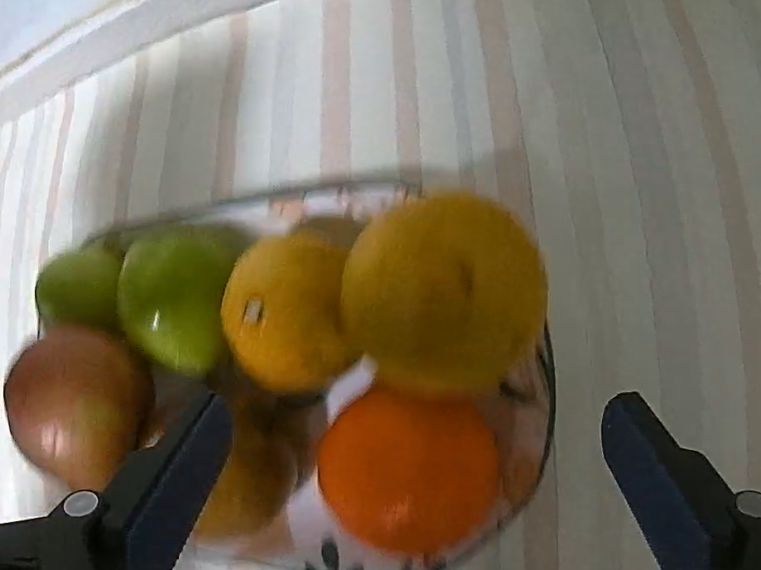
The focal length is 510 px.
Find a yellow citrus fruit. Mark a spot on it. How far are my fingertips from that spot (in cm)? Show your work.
Where the fingertips would meet: pixel (418, 398), depth: about 12.9 cm
Yellow citrus fruit: pixel (443, 287), depth: about 13.4 cm
Forward = object depth - fingertip depth = 13.4 - 12.9 = 0.5 cm
Right of the fingertips: about 0.7 cm
Down from the fingertips: about -2.9 cm
Straight-line distance = sqrt(forward^2 + right^2 + down^2) = sqrt(0.5^2 + 0.7^2 + (-2.9)^2) = 3.0 cm
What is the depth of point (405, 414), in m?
0.155
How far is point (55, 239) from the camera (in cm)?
28.6
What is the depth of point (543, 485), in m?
0.187
